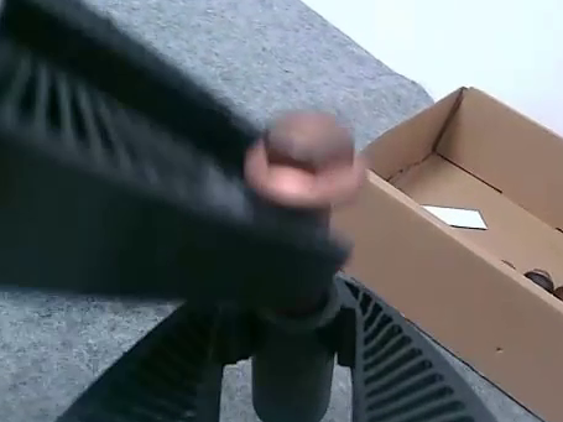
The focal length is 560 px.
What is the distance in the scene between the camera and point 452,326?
30.4 cm

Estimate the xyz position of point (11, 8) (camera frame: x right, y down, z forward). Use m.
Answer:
(-0.042, -0.032, 0.090)

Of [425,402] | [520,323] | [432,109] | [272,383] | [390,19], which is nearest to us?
[425,402]

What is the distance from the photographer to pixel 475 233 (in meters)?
0.40

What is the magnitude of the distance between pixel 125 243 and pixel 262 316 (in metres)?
0.05

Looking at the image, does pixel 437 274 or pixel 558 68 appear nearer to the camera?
pixel 437 274

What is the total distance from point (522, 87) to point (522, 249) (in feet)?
0.54

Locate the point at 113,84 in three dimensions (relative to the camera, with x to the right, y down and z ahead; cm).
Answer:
(-3.1, -2.3, 10.4)

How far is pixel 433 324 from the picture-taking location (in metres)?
0.31

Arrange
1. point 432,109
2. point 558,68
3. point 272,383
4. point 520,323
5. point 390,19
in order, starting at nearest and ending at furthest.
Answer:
point 272,383 → point 520,323 → point 432,109 → point 558,68 → point 390,19

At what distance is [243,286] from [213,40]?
0.44 meters

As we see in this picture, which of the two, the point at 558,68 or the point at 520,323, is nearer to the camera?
the point at 520,323

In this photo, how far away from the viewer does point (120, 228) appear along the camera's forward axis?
7.4cm

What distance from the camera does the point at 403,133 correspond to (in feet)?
1.20

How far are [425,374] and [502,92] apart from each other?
1.490ft

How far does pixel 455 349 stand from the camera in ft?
1.02

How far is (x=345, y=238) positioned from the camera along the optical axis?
1.066 ft

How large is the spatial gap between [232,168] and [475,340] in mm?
228

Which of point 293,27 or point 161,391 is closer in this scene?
point 161,391

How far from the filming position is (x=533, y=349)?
10.93 inches

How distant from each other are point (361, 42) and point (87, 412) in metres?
0.56

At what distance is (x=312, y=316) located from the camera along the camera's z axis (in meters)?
0.12

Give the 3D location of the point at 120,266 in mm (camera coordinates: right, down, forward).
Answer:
(-21, 7, 76)
